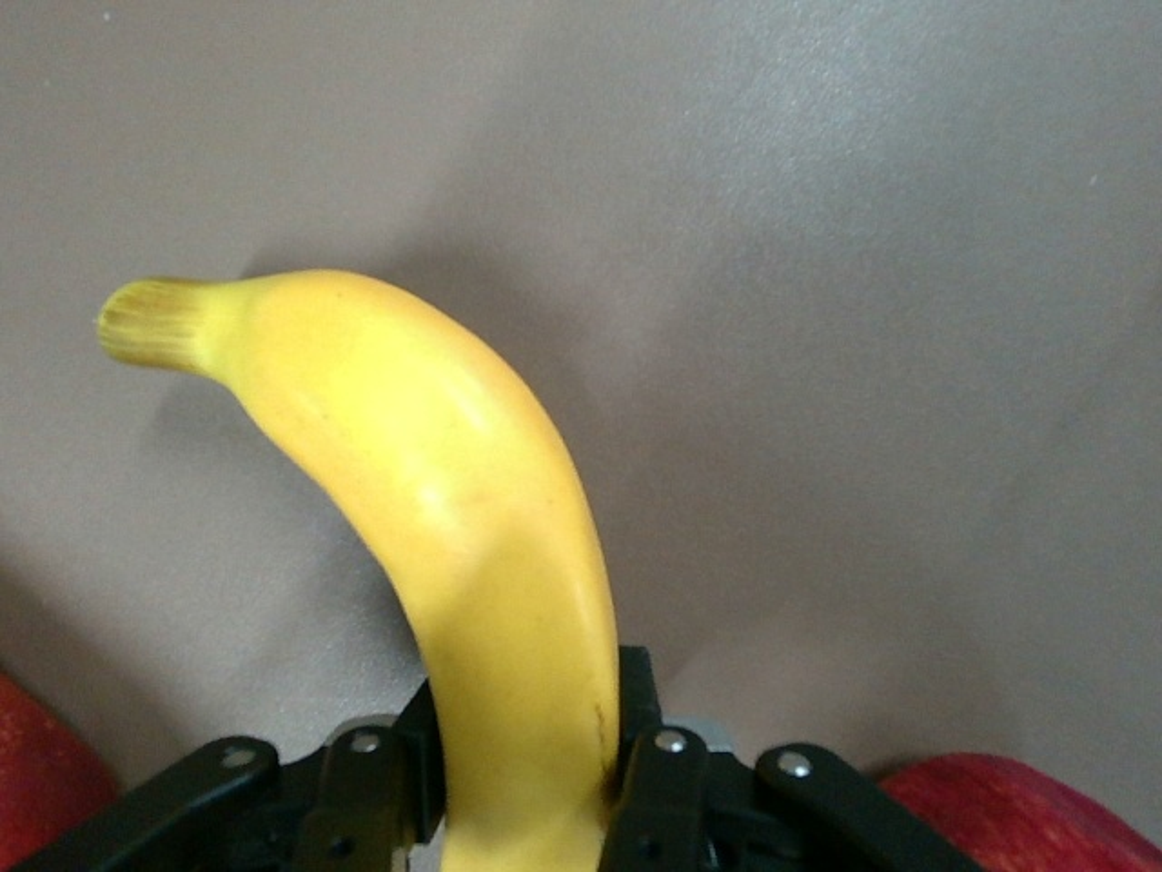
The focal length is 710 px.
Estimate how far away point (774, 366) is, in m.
0.166
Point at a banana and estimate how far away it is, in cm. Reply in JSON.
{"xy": [429, 444], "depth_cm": 11.1}
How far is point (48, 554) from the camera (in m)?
0.170
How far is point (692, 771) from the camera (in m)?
0.110
